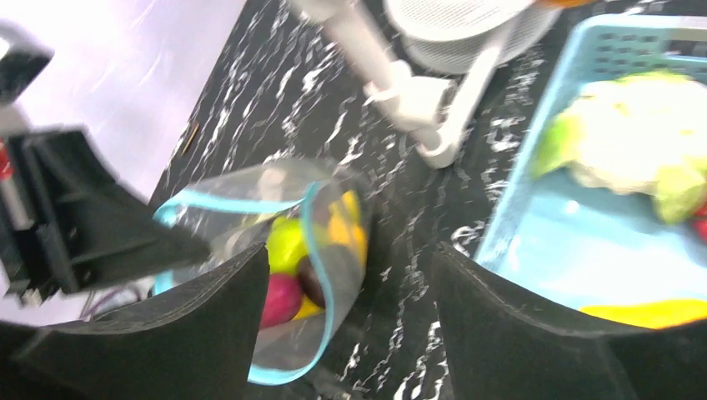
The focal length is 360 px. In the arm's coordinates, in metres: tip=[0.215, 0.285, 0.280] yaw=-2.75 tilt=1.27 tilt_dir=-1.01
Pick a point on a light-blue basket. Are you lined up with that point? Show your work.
Light-blue basket: pixel (578, 241)
Spot straight below the gripper: (474, 300)
Gap right in the image ≈ 0.102 m
Gap up in the image ≈ 0.049 m
Image right, in the arm's axes = (cos(yaw), sin(yaw)) = (cos(-2.75), sin(-2.75)) = (-0.924, -0.382)
Image up, in the arm's axes = (-sin(yaw), cos(yaw)) = (0.382, -0.924)
Move = gap right × image right + gap up × image up = 0.102 × (-0.924, -0.382) + 0.049 × (0.382, -0.924) = (-0.076, -0.084) m
New position = tip + move = (0.215, 0.285) + (-0.076, -0.084) = (0.139, 0.201) m
Distance to move = √((-0.076)² + (-0.084)²) = 0.113 m
Lined up (within 0.02 m)? 0.113 ≥ 0.02, so no
